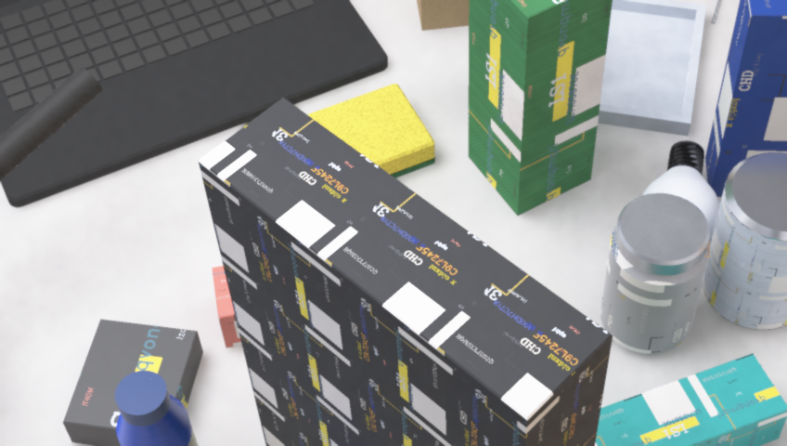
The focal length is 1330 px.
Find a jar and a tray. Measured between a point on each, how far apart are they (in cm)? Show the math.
Jar: at (654, 272), depth ≈ 84.1 cm
Tray: at (651, 65), depth ≈ 108.0 cm
Difference across the image ≈ 16.5 cm
Depth difference = 108.0 − 84.1 = 23.9 cm
Straight-line distance = √(difference across the image² + depth difference²) = √(16.5² + 23.9²) = 29.0 cm
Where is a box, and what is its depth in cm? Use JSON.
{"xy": [123, 358], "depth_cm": 89.7}
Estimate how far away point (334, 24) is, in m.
1.112
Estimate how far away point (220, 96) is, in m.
1.066
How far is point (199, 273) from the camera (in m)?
0.973
